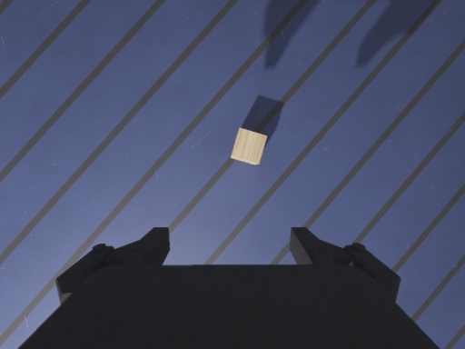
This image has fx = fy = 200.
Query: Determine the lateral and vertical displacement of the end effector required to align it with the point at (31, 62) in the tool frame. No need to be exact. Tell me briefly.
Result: It needs 19 cm to the left and 12 cm up.
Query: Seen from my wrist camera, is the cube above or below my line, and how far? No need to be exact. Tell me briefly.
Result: Target offset 4 cm up.
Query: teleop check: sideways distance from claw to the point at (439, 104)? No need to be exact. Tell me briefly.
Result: For the point at (439, 104): 22 cm to the right.
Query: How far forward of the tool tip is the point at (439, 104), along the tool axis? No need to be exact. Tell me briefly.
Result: 12 cm in the pointing direction.
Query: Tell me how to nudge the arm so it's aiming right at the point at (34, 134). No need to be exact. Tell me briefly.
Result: Slide 18 cm to the left and 5 cm up.
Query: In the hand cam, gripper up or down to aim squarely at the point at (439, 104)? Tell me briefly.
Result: It's up.
